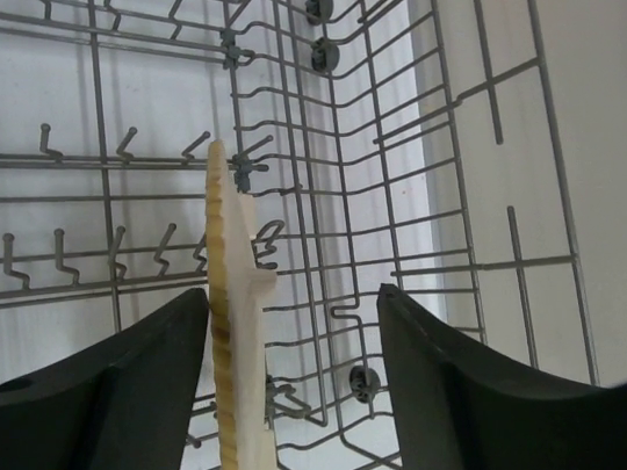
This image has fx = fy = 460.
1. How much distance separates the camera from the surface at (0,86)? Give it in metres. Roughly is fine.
0.32 metres
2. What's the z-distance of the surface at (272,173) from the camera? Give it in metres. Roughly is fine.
0.42 metres
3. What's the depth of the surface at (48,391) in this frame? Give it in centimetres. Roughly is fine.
7 centimetres
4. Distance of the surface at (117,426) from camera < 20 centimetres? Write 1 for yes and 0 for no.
1
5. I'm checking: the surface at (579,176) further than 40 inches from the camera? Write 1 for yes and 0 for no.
0
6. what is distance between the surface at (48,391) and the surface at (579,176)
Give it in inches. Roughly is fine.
19 inches
